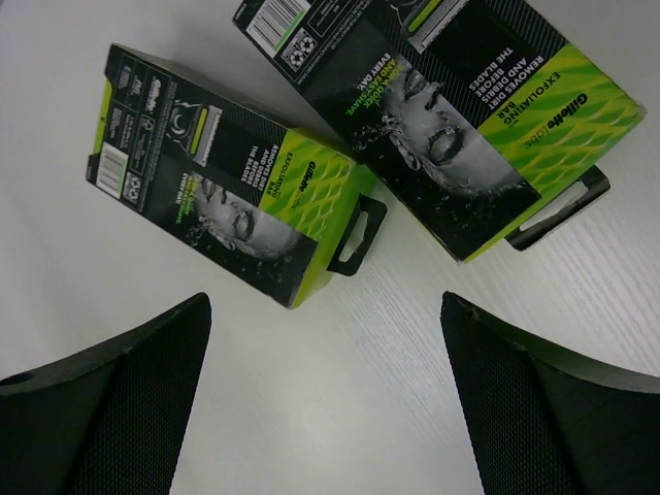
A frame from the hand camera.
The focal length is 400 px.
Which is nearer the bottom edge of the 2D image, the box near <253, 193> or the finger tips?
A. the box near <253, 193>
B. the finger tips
B
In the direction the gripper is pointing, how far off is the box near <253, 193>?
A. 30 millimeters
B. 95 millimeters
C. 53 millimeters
B
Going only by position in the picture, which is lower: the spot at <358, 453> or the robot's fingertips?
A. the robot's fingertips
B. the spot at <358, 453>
B
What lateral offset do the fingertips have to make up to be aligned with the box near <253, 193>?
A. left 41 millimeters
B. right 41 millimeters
A
